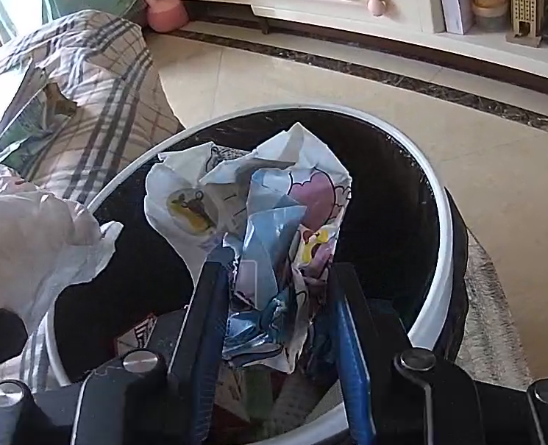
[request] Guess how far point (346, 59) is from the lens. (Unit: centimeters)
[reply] About 121.0 centimeters
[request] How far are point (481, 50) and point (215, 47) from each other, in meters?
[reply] About 0.941 meters
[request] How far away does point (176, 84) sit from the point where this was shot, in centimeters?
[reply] About 141.1 centimeters
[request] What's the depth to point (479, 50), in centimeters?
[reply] About 91.1 centimeters
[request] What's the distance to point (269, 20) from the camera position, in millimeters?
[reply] About 1401 millimeters
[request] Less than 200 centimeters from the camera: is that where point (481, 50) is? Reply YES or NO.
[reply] YES
